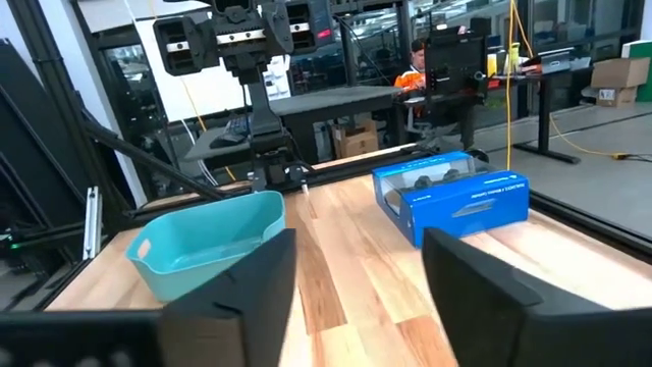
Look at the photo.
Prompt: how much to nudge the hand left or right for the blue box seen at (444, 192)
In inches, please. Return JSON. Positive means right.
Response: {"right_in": 5.5}

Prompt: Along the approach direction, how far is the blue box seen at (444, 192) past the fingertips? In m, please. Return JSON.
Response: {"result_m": 0.313}

